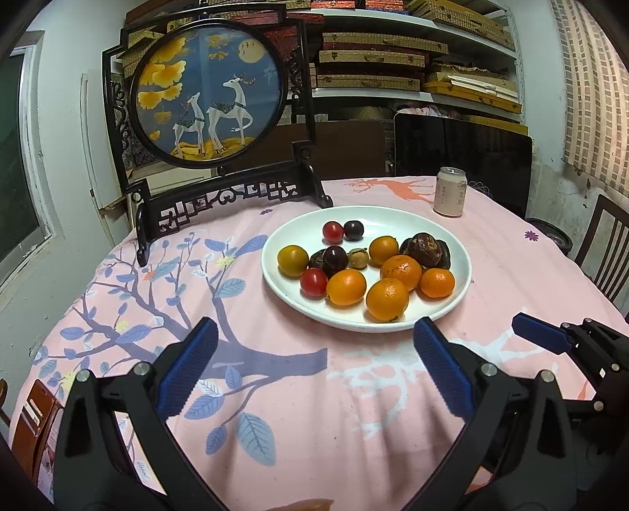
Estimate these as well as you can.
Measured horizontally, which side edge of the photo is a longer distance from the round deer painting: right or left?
Right
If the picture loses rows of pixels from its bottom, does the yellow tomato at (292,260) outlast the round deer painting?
No
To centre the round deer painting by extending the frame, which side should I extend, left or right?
Left
